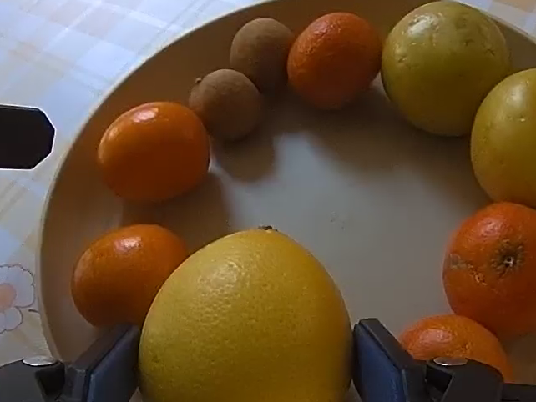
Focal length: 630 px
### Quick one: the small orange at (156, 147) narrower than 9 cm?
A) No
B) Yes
B

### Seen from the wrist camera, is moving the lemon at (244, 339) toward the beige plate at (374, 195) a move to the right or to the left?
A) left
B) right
B

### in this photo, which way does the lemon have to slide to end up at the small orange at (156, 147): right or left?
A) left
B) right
A

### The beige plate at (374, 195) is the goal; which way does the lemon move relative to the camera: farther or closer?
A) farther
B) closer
A

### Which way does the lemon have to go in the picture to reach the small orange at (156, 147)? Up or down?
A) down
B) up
B

